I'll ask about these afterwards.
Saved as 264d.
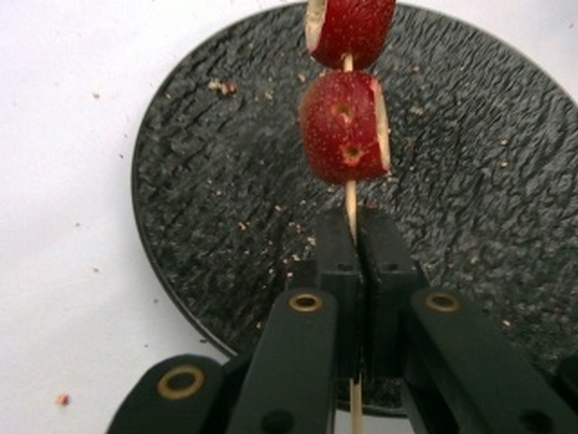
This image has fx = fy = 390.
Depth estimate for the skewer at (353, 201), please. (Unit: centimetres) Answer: 9.8 centimetres.
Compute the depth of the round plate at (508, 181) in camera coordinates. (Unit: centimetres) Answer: 17.5 centimetres.
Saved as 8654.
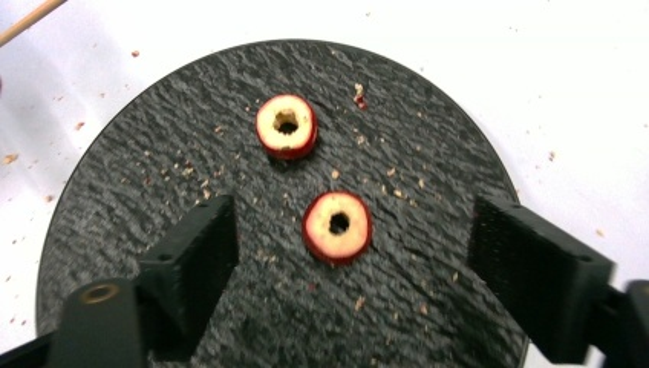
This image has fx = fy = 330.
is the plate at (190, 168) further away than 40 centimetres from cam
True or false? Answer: False.
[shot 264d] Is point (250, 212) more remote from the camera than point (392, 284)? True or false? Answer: True.
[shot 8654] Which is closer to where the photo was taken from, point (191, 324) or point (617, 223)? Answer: Point (191, 324).
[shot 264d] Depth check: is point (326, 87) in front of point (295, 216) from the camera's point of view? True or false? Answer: True.
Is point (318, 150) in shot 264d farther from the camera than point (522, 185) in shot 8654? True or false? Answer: False.
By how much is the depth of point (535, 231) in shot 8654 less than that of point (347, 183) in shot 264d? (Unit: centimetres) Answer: 2.2 centimetres.
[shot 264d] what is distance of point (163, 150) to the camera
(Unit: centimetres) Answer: 16.7 centimetres.
